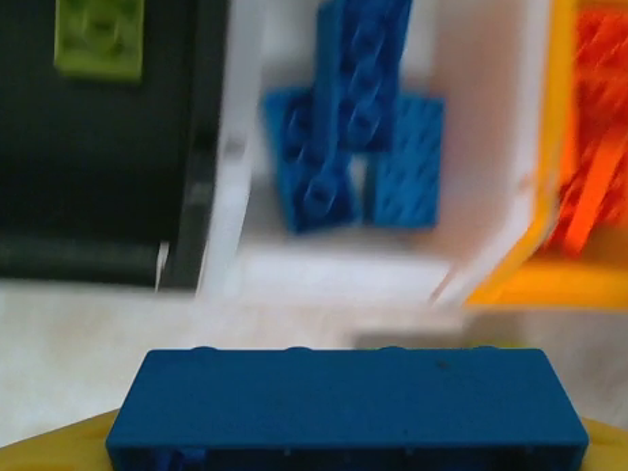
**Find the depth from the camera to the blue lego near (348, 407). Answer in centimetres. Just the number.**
7.3

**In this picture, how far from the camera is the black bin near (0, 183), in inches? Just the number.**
9.0

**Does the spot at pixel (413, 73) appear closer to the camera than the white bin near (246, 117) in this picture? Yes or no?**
No.

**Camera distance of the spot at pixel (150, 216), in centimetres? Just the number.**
24.3

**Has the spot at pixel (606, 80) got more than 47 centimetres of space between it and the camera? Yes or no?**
No.

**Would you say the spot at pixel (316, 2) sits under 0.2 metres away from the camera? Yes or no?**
No.

